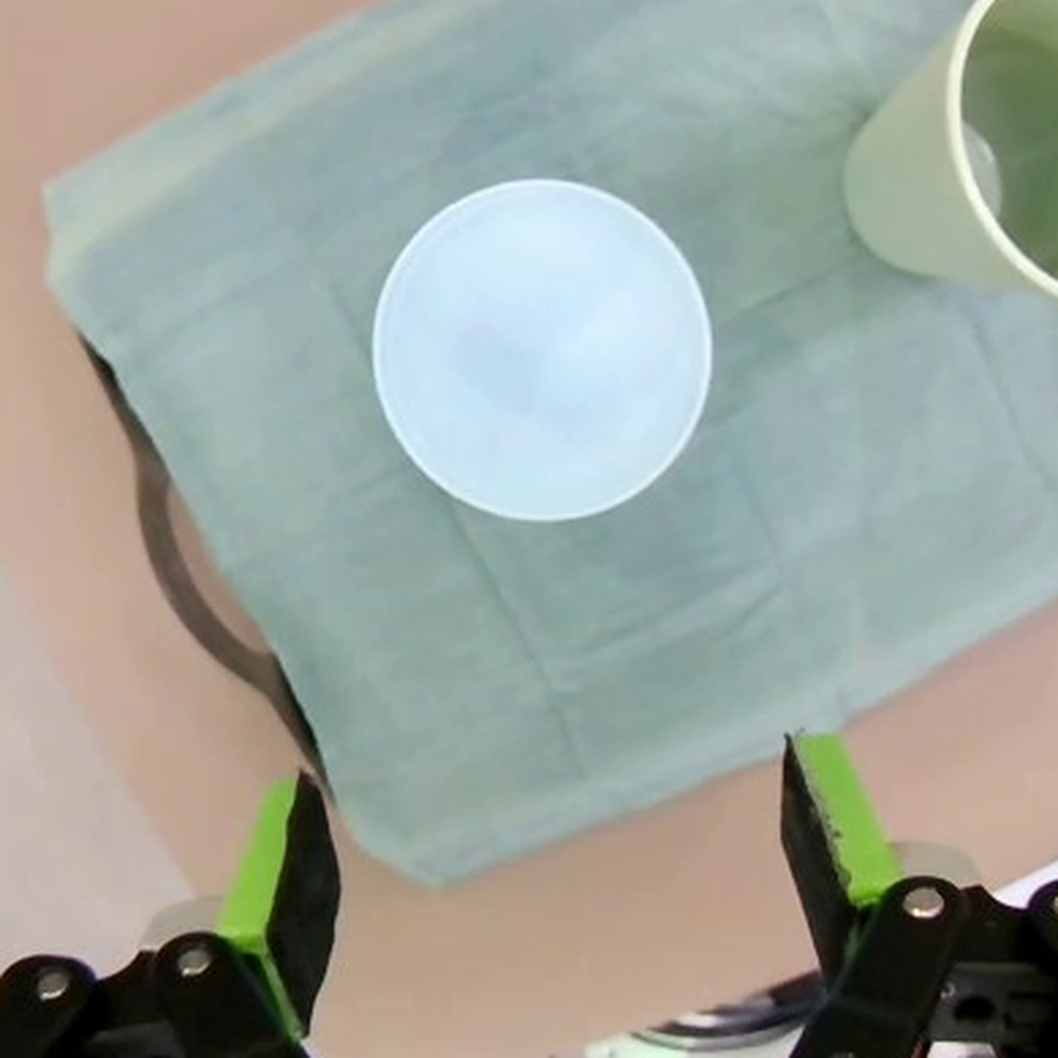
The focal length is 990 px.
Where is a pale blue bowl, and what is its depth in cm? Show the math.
Pixel: (539, 325)
Edges: (422, 230), (662, 470)
Size in pixels = sqrt((662 - 422)^2 + (470 - 230)^2) = 339 px
Physical size: about 12.0 cm
Distance from the camera = focal length * physical size / size in pixels = 990 * 12.0 / 339 = 35.0 cm
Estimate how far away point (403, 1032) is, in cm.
45.0
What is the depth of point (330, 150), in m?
0.371
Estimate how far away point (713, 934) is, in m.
0.433
